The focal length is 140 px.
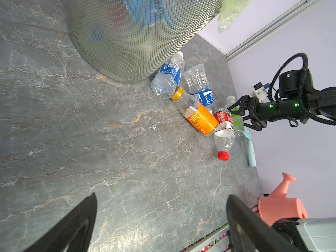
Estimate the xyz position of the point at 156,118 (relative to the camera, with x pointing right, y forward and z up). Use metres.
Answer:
(-0.031, 0.360, 0.020)

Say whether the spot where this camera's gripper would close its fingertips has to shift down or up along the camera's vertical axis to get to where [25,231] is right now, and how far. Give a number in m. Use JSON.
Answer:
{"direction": "down", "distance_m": 0.074}

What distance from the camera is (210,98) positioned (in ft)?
1.486

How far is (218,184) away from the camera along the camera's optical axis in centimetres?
45.6

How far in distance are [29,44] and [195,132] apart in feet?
1.370

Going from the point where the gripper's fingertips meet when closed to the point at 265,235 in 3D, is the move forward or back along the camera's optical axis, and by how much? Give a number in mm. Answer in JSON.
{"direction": "back", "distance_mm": 28}

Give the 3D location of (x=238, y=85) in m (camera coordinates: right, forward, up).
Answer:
(0.404, 0.850, 0.221)

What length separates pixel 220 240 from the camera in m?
0.400

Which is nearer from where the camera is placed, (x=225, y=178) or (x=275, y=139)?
(x=225, y=178)

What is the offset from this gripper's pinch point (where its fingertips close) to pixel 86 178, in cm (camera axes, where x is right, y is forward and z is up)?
(-12.7, 13.1, -3.1)

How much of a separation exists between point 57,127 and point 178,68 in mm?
298

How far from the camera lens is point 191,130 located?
44.2 centimetres

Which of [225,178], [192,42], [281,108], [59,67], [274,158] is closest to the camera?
[59,67]

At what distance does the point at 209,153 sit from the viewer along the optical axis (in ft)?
1.537

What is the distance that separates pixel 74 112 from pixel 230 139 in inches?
17.39

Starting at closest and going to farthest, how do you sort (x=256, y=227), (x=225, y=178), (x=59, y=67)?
(x=256, y=227) < (x=59, y=67) < (x=225, y=178)

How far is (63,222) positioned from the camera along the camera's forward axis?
0.067m

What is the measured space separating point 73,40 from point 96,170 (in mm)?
236

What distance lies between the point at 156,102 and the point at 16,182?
11.50 inches

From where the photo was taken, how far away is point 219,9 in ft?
0.649

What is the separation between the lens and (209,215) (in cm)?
39.1

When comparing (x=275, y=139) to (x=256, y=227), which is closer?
(x=256, y=227)

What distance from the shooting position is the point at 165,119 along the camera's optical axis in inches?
14.94

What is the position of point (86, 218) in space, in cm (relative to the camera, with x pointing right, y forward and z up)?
(-4.8, 8.1, -5.1)

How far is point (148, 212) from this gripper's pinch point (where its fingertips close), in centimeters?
21.9

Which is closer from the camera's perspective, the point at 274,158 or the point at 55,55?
the point at 55,55

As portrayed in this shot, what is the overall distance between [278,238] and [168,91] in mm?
324
